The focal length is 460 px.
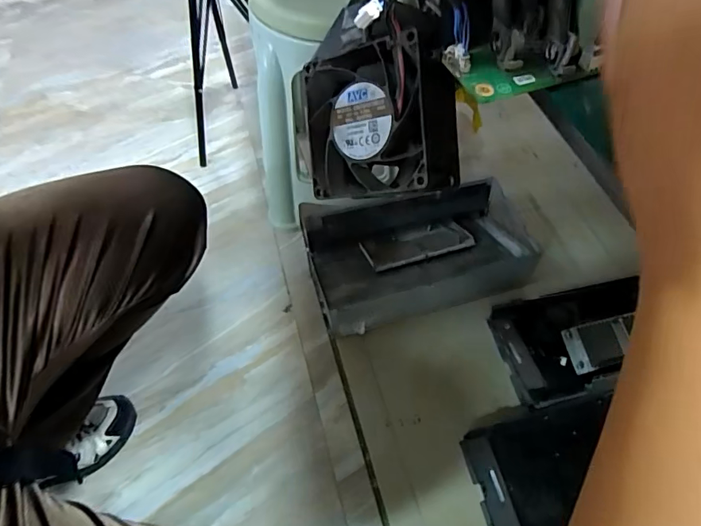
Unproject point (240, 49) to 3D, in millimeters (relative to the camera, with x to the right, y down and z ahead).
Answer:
(-333, -666, 1482)

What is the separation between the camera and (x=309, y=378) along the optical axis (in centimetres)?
87.2

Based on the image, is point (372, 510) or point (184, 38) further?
point (184, 38)

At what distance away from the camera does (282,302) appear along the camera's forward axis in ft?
3.15

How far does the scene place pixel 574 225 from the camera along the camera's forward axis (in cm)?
103.4

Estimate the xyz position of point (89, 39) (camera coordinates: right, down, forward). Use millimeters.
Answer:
(-786, -687, 1525)

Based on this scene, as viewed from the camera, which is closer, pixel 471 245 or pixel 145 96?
pixel 471 245

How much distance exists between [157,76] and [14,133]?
37.9 centimetres

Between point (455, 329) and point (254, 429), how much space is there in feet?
1.36

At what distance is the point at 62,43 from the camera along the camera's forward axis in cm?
151.3

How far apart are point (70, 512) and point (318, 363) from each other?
0.49m

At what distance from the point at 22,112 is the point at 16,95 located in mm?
77

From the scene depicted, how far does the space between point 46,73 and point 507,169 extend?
51.98 inches

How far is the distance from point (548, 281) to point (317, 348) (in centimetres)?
52.2

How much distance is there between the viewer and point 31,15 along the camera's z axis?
1565 mm

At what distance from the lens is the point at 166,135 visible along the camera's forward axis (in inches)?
50.10

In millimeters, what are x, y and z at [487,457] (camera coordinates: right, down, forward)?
(248, 347, 800)

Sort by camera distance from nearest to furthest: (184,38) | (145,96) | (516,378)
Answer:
(516,378) → (145,96) → (184,38)

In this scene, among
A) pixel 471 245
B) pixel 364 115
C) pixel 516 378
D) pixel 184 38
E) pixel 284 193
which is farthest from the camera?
pixel 184 38

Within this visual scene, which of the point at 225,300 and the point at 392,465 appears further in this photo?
the point at 225,300

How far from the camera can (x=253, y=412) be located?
84.8 centimetres

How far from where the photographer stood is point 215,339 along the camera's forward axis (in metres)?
0.92

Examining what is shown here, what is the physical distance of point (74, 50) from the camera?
1493 millimetres
